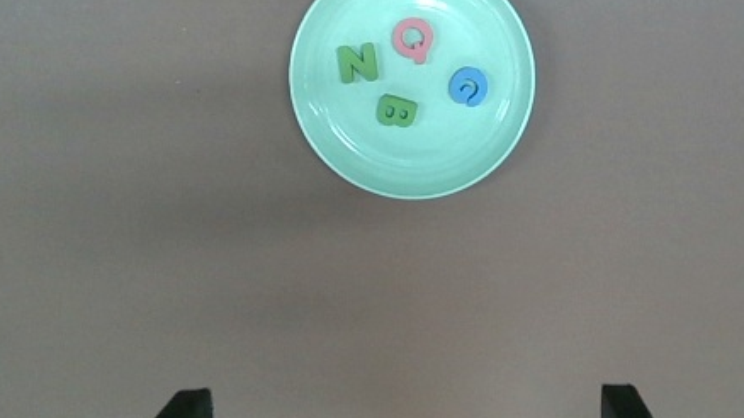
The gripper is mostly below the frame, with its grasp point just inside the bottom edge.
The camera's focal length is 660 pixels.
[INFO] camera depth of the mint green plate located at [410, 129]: 562 millimetres
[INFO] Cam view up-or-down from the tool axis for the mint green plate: Up
